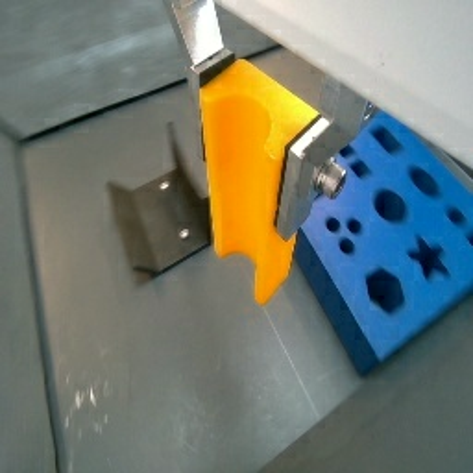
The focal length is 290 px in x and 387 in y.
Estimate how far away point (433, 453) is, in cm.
22.8
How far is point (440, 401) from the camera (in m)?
0.261
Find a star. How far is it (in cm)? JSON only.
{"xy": [427, 257], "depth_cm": 34.1}
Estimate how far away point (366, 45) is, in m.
0.067
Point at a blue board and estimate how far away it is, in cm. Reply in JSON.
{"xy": [385, 259], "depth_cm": 33.5}
